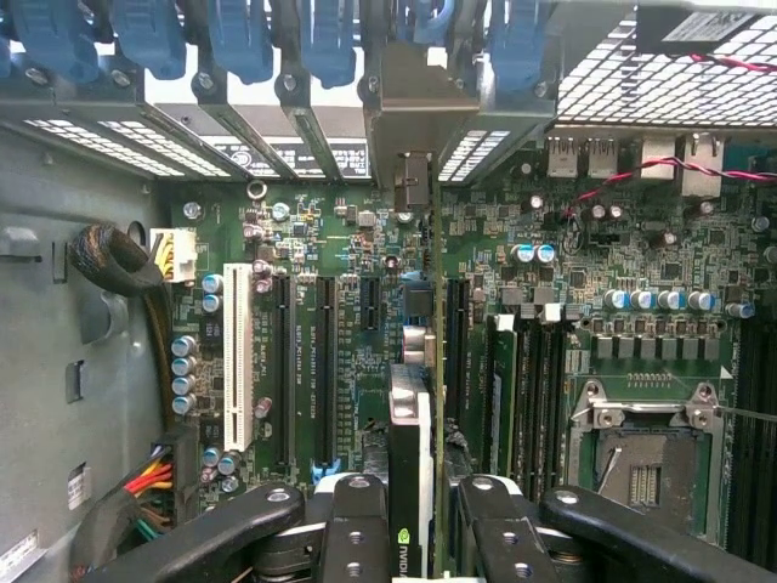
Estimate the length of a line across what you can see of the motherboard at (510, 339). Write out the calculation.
Physical size ~ 27.4 cm
Endpoints: (175, 317), (738, 355)
Size in the image = sqrt((738 - 175)**2 + (355 - 317)**2) = 564 px
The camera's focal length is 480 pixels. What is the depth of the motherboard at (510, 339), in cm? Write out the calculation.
Distance from the camera = focal length * physical size / size in the image = 480 * 27.4 / 564 = 23.3 cm
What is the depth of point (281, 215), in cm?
22.4
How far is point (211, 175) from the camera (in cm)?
21.1
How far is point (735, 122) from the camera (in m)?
0.185
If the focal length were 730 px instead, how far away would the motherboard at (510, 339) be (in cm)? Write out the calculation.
Distance from the camera = focal length * physical size / size in the image = 730 * 27.4 / 564 = 35.5 cm
